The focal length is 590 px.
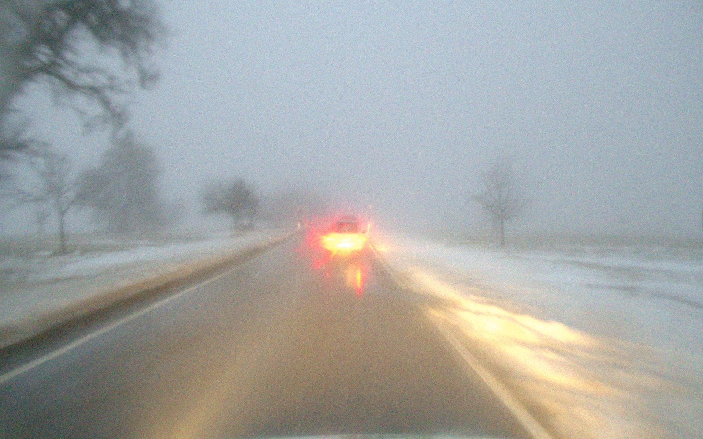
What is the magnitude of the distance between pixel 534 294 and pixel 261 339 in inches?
302

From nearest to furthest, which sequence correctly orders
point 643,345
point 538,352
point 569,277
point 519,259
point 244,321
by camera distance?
point 538,352, point 643,345, point 244,321, point 569,277, point 519,259

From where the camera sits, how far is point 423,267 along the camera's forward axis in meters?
17.8

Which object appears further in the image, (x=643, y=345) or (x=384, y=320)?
(x=384, y=320)

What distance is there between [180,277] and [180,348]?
8.26 meters

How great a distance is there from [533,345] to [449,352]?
39.5 inches

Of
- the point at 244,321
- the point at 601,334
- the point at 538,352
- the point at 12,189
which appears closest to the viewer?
the point at 538,352

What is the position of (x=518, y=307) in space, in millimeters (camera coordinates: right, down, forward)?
(2500, 1356, 9189)

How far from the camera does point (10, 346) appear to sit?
7062mm

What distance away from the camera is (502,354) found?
693cm

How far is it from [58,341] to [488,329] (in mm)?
5637

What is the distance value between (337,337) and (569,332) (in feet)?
10.3

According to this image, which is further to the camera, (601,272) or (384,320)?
(601,272)

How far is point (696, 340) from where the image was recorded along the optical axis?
7.73 meters

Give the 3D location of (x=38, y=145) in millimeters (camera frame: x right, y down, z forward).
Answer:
(-7431, -1569, 13802)

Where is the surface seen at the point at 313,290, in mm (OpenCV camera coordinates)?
(-914, 1509, 12510)

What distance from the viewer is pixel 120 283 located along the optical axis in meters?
12.1

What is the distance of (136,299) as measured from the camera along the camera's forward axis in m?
11.2

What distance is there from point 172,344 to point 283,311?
272 cm

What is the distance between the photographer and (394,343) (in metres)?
7.25

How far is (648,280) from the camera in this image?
1929 centimetres

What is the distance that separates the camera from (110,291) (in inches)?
442

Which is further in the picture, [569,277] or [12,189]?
[569,277]
